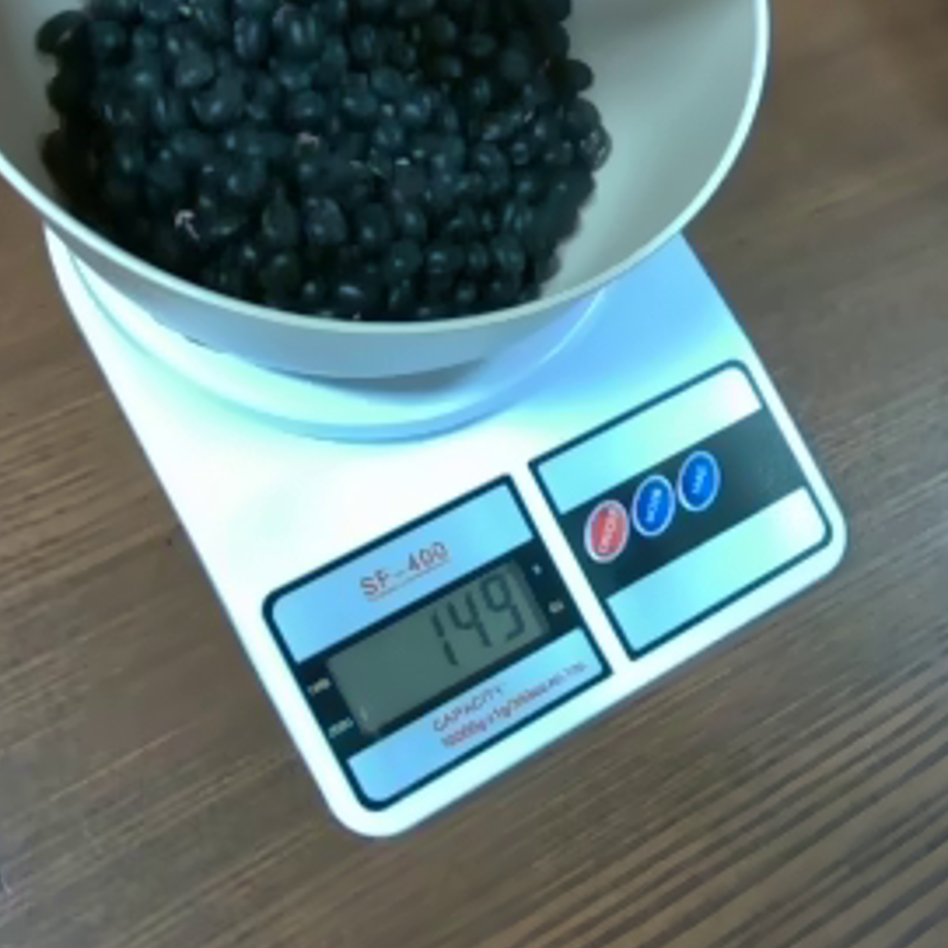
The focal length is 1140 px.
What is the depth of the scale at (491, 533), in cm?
29.4
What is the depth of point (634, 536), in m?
0.285
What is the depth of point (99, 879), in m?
0.254
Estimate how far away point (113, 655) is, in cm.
26.9
